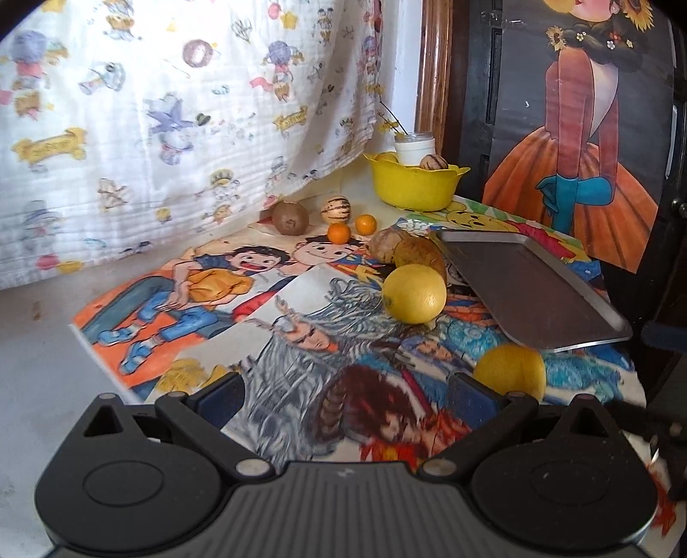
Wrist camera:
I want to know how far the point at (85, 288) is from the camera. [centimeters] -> 25.0
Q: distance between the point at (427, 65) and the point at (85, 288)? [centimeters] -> 79.0
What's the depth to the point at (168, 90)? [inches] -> 8.7
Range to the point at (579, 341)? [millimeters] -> 260
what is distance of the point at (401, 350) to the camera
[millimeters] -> 251
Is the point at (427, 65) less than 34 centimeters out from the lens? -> No
